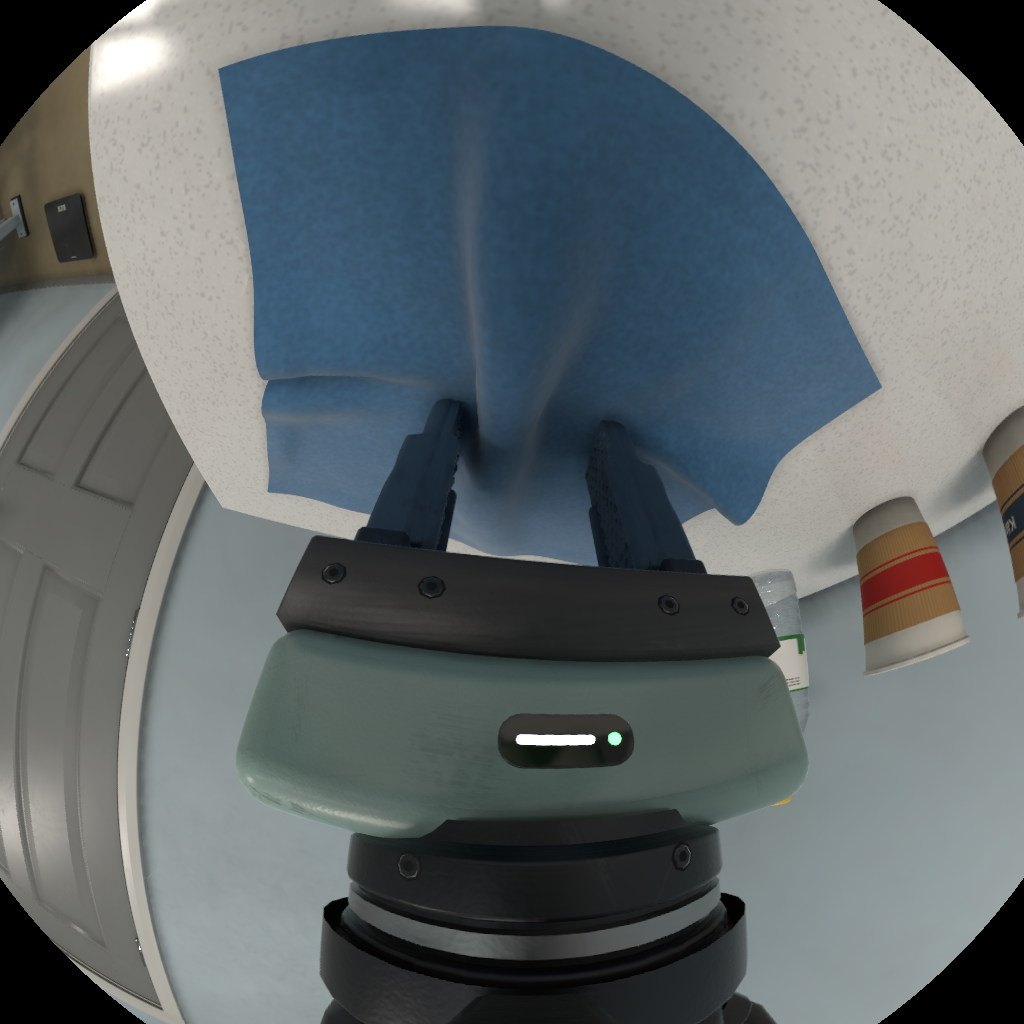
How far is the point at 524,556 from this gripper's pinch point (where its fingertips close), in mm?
143

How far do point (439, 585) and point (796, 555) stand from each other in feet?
1.05

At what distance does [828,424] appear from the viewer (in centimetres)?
12.8

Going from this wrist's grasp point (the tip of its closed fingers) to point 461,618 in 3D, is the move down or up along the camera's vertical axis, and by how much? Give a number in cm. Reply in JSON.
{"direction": "down", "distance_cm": 4.6}

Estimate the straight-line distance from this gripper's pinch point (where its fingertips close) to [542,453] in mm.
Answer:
13

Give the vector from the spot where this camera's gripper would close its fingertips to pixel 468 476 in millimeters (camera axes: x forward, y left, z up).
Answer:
(4, 24, -15)

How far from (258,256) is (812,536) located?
0.35m

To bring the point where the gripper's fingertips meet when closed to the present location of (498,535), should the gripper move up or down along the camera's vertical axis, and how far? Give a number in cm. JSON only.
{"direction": "down", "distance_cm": 4.2}

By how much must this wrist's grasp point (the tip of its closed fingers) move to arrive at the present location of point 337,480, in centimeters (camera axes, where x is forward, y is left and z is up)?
(4.4, 10.3, -1.2)

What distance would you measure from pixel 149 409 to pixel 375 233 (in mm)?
987

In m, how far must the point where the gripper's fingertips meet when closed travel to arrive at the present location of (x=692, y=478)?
0.07

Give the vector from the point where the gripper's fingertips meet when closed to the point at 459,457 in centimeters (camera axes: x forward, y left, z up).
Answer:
(1.4, 2.9, -0.5)

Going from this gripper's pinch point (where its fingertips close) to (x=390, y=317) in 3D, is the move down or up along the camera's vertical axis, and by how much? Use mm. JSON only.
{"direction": "up", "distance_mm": 32}

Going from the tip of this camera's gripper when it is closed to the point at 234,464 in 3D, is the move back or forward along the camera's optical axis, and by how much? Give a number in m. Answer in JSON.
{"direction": "forward", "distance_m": 0.037}

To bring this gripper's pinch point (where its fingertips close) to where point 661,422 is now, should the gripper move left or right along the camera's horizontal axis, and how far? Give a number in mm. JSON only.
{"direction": "right", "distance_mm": 54}

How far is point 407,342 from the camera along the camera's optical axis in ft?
0.37

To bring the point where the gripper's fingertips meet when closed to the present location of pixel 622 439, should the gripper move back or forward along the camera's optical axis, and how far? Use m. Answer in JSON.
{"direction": "back", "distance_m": 0.019}

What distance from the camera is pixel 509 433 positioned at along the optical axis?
11.8 cm

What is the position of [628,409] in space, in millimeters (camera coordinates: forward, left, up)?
(137, -45, 39)

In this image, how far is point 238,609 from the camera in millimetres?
529
